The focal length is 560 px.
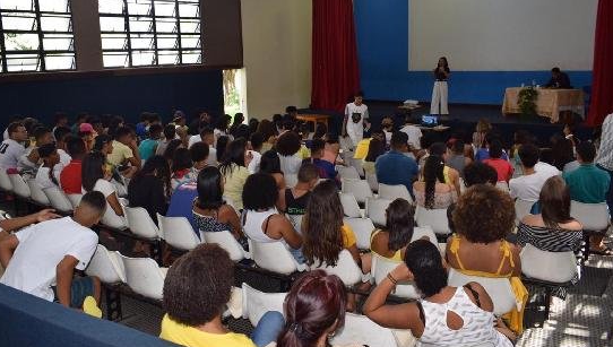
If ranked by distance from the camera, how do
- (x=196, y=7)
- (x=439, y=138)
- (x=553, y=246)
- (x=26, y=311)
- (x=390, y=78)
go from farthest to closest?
1. (x=390, y=78)
2. (x=196, y=7)
3. (x=439, y=138)
4. (x=553, y=246)
5. (x=26, y=311)

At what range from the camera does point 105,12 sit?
10922 millimetres

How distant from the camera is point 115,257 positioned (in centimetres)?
368

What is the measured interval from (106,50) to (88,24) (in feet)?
2.08

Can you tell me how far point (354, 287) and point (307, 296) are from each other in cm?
199

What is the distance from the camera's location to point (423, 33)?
1386cm

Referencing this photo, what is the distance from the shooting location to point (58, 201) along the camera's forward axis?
17.9 feet

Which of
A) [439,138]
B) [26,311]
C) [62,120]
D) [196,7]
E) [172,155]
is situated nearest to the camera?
[26,311]

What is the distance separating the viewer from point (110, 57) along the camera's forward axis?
11138mm

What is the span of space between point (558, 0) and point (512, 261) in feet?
34.0

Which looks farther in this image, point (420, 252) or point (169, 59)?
point (169, 59)

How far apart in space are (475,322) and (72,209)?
4.31 meters

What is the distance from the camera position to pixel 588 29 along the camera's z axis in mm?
11443

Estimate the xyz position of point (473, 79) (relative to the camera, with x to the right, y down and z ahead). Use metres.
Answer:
(3.95, -2.23, 13.39)

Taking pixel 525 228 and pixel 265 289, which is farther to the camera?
pixel 265 289

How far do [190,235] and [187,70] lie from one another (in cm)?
885

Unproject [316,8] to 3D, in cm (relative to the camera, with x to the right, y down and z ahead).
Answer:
(25, -429, 1456)

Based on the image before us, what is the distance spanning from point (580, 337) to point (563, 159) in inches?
101

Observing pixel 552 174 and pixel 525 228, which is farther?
pixel 552 174

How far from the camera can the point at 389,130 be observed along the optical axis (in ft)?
28.5

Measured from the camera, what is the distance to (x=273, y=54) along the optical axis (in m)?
14.3

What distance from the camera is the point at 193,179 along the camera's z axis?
16.6 feet

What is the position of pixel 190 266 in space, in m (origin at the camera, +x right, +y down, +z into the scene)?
(-0.42, 0.33, 2.01)
